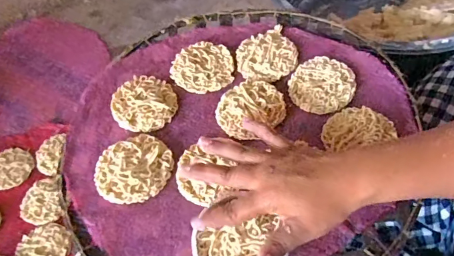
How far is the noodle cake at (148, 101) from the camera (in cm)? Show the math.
Endpoints: (110, 104), (178, 104)
Real span: about 7.9 cm
Span in pixels = 178 - 110 = 68 px
Focal length: about 410 px
Distance from the camera = focal length * real span / span in pixels = 410 * 7.9 / 68 = 47.6 cm
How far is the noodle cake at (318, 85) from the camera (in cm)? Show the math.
Endpoints: (287, 84), (356, 84)
Real span: about 8.2 cm
Span in pixels = 356 - 287 = 69 px
Distance from the camera = focal length * real span / span in pixels = 410 * 8.2 / 69 = 48.7 cm
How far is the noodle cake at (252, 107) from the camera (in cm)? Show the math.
Endpoints: (215, 110), (286, 110)
Real span: about 8.2 cm
Span in pixels = 286 - 215 = 71 px
Distance from the camera = focal length * real span / span in pixels = 410 * 8.2 / 71 = 47.4 cm
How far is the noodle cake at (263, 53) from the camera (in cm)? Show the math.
Endpoints: (237, 71), (294, 44)
Real span: about 8.0 cm
Span in pixels = sqrt((294 - 237)^2 + (71 - 44)^2) = 63 px
Distance from the camera = focal length * real span / span in pixels = 410 * 8.0 / 63 = 52.1 cm
